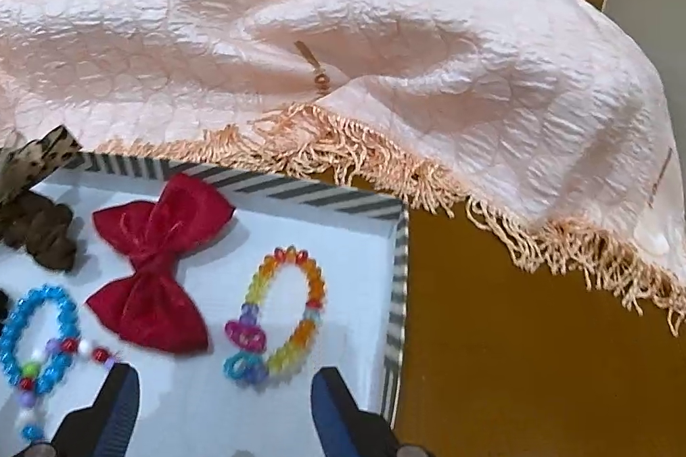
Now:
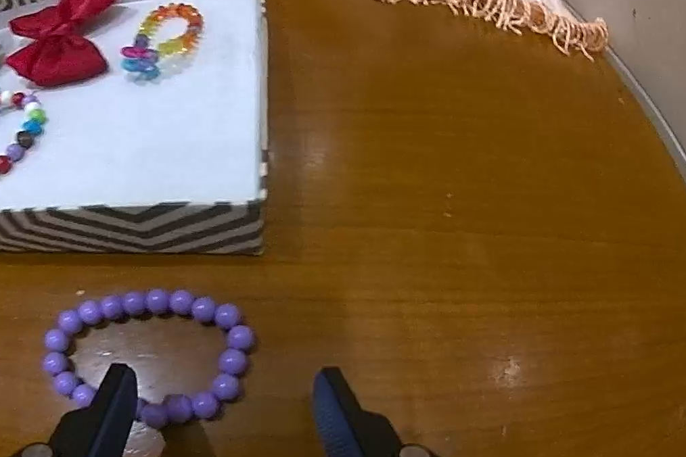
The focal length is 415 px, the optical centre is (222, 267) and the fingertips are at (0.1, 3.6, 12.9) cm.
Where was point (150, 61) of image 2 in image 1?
[256, 351]
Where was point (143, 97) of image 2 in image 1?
[244, 405]
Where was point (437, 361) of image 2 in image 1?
out of view
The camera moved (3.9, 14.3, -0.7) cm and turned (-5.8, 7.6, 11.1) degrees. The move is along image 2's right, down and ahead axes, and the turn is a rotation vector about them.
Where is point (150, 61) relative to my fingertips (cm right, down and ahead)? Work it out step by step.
In image 1: (256, 351)
Lens distortion: too large to triangulate
Depth ≈ 20.8 cm
Right of the camera ≈ -4.0 cm
Down from the camera ≈ -11.5 cm
From the fingertips = (right, down, depth) − fingertips = (-4.0, -11.5, 20.8) − (0.1, 3.6, 12.9) = (-4.1, -15.1, 7.9) cm
Would closing now pinch that exact spot? no
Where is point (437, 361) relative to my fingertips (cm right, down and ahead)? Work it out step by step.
In image 1: out of view, so can't triangulate
Depth ≈ 13.8 cm
Right of the camera ≈ 8.1 cm
Down from the camera ≈ 3.5 cm
From the fingertips = (right, down, depth) − fingertips = (8.1, 3.5, 13.8) − (0.1, 3.6, 12.9) = (8.0, -0.1, 0.9) cm
Would closing now pinch that exact spot? no
